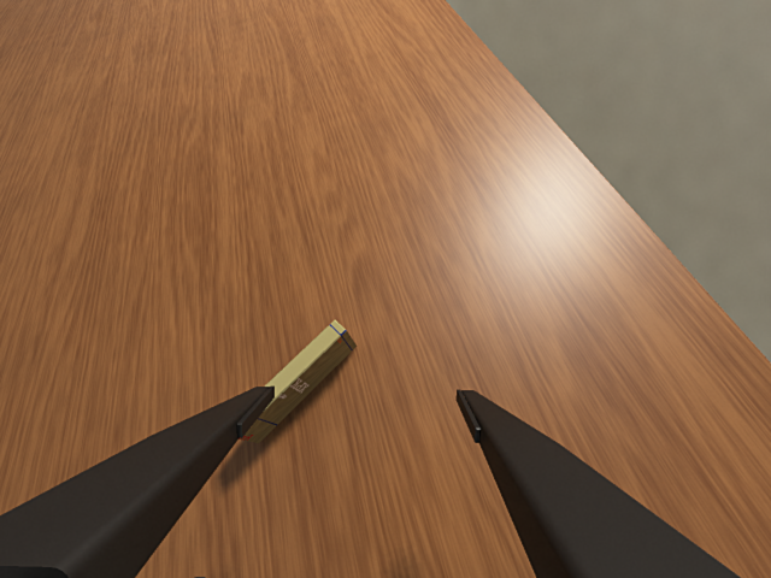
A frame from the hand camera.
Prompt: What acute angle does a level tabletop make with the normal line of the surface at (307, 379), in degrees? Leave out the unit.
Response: 0

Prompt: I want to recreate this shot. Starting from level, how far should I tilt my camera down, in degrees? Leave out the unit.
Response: 60

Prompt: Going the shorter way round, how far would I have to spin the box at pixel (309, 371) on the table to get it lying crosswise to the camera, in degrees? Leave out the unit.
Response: 45

